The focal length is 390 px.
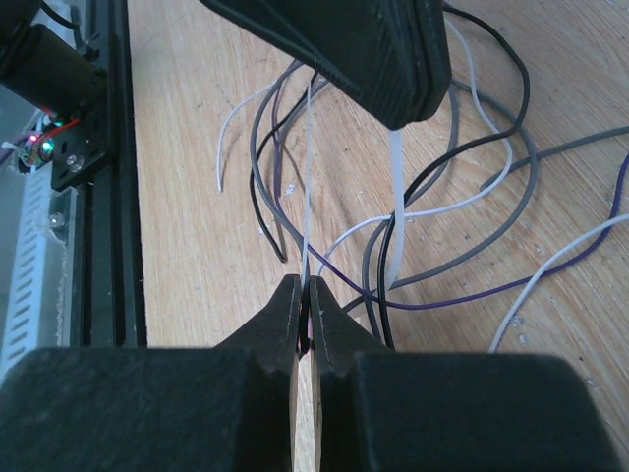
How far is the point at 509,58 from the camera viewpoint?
196 mm

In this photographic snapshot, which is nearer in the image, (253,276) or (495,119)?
(495,119)

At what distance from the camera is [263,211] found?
22.7cm

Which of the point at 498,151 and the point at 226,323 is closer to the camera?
the point at 498,151

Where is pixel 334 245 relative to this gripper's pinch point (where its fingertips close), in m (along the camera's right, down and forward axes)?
(0.015, -0.014, 0.048)

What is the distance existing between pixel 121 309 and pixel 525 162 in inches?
9.68

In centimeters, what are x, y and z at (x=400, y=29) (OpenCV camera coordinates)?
(1.7, -4.3, 8.0)

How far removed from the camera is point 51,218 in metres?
0.314

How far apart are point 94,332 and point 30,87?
222 mm

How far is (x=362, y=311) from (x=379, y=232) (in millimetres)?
39

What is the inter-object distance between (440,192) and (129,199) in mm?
223

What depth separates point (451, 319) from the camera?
160 millimetres

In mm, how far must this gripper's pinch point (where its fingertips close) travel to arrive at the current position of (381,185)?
78

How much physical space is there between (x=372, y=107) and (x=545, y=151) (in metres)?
0.116

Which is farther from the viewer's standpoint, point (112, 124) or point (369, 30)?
point (112, 124)

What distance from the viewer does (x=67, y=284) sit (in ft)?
0.900

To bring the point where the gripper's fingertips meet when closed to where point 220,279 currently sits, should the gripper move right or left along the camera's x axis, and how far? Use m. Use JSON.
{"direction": "left", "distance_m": 0.049}

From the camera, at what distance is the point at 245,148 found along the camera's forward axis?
10.05 inches

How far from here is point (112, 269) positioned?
0.262m

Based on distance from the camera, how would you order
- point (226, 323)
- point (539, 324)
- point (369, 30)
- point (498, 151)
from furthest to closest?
1. point (226, 323)
2. point (498, 151)
3. point (539, 324)
4. point (369, 30)

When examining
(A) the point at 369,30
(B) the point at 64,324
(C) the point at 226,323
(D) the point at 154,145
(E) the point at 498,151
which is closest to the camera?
(A) the point at 369,30

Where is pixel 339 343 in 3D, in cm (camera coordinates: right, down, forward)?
(0.5, 2.3, 8.3)

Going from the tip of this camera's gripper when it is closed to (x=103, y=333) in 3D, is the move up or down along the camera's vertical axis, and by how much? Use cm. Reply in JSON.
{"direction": "down", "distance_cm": 4.2}

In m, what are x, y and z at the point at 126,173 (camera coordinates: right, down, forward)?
(-0.149, -0.051, 0.300)

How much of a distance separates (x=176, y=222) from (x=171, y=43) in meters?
0.203

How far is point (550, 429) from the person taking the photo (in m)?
0.031

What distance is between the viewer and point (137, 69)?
0.365 metres
